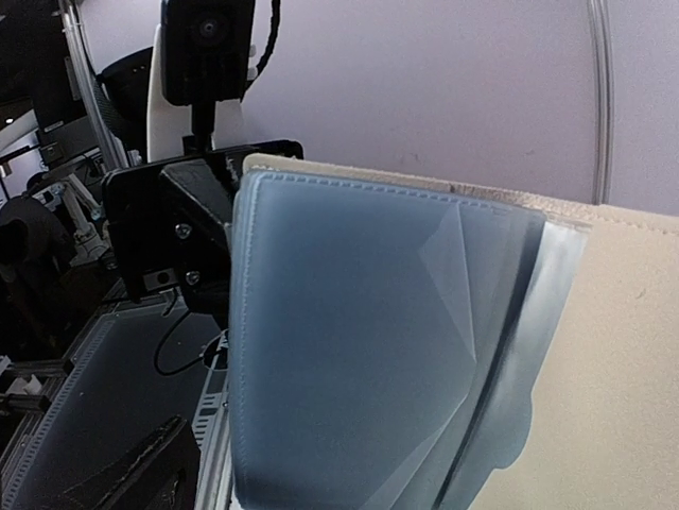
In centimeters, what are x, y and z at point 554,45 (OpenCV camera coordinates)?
(42.3, -41.1, 54.9)

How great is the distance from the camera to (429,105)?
24.34 inches

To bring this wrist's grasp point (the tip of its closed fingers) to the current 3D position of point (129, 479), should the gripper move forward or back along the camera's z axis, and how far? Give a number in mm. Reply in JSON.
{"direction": "back", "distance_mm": 35}

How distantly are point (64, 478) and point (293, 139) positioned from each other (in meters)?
0.715

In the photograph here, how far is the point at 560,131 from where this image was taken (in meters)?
0.636

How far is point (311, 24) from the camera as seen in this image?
54.4 centimetres

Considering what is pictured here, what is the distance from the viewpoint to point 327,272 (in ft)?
0.217

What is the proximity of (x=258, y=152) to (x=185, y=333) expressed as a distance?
2.032 ft

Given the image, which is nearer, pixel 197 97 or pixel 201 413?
pixel 197 97

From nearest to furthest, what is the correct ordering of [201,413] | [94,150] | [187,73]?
[187,73] → [201,413] → [94,150]

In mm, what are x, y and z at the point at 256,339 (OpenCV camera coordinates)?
(-17, 17, 68)

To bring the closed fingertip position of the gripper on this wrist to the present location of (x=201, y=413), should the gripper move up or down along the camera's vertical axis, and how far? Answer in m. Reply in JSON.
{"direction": "down", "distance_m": 0.188}

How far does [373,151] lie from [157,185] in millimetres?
566

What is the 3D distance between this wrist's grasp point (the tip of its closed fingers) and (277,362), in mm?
42

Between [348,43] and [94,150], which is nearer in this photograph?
[348,43]

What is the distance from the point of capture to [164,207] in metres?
0.135

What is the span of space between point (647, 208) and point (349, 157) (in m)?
0.622

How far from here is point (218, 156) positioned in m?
0.143

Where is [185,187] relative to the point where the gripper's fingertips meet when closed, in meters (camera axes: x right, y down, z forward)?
(-0.058, -0.076, 0.028)

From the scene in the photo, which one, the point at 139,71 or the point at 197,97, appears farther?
the point at 139,71

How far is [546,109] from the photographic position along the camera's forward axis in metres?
0.616

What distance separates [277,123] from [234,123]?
503 millimetres

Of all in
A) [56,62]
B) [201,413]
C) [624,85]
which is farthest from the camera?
[56,62]

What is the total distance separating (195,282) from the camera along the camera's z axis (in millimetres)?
140

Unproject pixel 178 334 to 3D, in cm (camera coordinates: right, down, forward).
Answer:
(-32.7, 16.3, 66.6)

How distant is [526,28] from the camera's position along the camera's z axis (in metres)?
0.536

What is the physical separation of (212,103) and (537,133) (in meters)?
0.702
